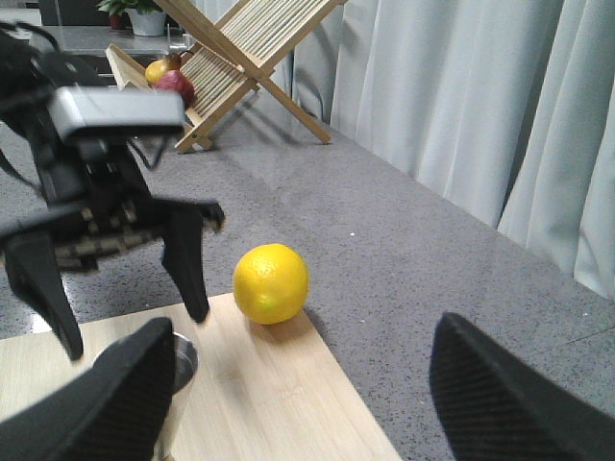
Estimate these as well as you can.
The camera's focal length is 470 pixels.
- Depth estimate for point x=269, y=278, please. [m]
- About 0.371 m
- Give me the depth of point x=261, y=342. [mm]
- About 387 mm
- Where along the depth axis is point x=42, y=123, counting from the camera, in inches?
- About 12.8 in
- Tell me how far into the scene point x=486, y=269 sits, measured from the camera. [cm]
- About 54.5 cm
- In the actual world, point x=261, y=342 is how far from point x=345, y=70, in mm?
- About 667 mm
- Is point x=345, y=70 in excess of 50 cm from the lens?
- Yep
